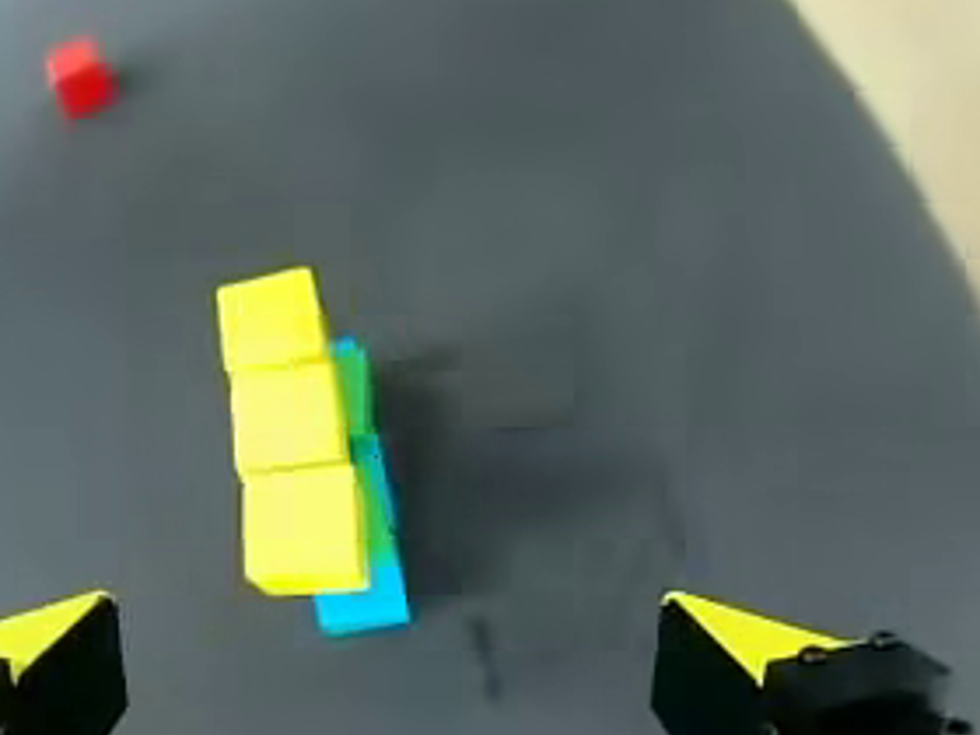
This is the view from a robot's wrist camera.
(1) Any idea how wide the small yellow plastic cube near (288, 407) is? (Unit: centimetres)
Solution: The width of the small yellow plastic cube near (288, 407) is 3.1 cm.
